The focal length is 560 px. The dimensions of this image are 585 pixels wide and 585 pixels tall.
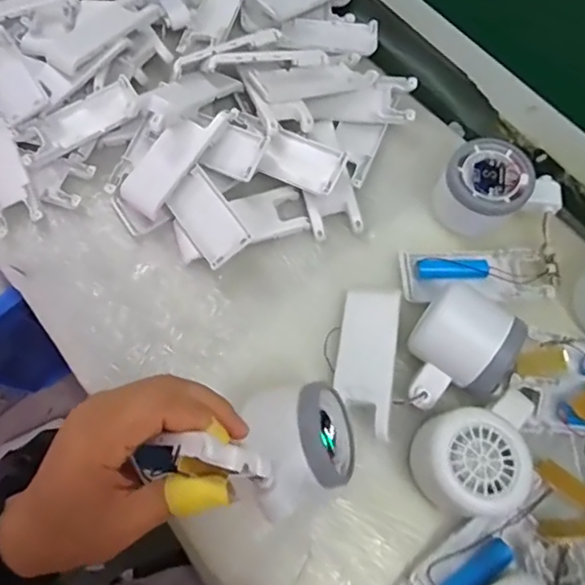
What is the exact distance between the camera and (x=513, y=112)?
51.4cm

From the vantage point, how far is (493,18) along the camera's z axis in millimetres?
1474

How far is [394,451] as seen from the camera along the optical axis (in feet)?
1.30

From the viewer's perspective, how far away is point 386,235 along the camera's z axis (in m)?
0.45

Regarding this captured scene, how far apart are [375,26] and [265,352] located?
30.6 centimetres

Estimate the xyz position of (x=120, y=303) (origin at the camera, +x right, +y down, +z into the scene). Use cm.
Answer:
(-13.2, 0.6, 42.1)

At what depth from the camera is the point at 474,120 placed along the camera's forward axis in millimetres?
491

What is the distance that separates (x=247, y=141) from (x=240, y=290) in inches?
4.67

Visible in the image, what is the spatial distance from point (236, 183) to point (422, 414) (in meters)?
0.21

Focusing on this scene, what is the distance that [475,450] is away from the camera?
351 millimetres

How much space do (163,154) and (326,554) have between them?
29.5cm

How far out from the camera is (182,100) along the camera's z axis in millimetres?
418

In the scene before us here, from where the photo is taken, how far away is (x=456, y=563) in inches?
15.14

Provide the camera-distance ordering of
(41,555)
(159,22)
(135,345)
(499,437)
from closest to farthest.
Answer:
(41,555) → (499,437) → (135,345) → (159,22)

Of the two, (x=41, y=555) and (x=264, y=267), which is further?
(x=264, y=267)

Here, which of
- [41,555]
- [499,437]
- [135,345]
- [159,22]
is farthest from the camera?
[159,22]

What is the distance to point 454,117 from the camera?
490 mm

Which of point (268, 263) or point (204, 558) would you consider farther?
point (268, 263)

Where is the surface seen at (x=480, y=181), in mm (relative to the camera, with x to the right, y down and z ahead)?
(132, -82, 408)

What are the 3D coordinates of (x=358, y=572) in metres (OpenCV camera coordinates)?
(0.038, 0.168, 0.378)

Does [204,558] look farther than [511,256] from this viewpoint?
No

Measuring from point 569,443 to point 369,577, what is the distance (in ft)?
0.53

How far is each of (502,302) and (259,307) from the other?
17.5 centimetres
